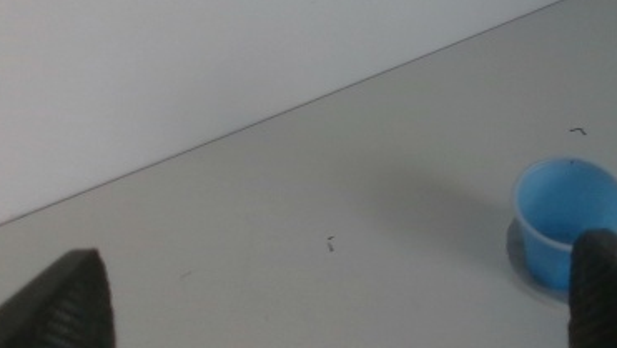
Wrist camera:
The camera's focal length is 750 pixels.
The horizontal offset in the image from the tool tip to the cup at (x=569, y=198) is 170 mm right.
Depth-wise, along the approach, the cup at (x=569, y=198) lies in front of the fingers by 374 mm.
